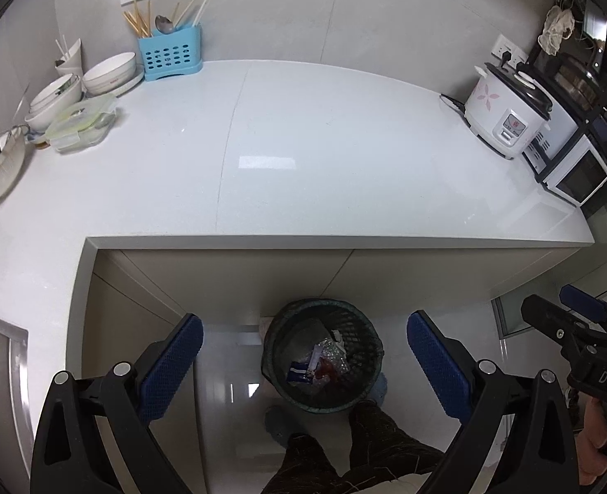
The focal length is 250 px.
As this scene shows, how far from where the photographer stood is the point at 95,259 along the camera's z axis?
28.7cm

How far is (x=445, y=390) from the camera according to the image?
0.07 meters

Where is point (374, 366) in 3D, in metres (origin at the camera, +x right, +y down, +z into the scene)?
(0.177, 0.298, 0.567)

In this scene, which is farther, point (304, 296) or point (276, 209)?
point (304, 296)

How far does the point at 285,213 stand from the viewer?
0.33 m

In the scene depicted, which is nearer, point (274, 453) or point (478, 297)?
point (274, 453)

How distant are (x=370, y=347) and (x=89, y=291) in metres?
0.63

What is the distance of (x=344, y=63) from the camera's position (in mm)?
575

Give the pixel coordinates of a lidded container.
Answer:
[81,122]

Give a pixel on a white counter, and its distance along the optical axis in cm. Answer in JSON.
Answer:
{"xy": [306, 149], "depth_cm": 39.0}

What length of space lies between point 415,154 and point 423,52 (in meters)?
0.42

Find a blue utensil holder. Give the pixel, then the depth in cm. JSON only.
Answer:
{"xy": [169, 56], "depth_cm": 42.4}

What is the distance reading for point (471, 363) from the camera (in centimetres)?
6.7

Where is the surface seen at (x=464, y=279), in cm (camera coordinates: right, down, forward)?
(48.0, 9.5, 64.0)

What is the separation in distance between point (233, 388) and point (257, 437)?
24.5 centimetres

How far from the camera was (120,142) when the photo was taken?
13.90 inches

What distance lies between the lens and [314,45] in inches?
20.52

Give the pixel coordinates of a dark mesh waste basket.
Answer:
[278,347]

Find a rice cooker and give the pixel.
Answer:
(506,110)

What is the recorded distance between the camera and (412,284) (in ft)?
2.06

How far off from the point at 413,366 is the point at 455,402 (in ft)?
3.97

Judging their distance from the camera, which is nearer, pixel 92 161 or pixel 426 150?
pixel 92 161
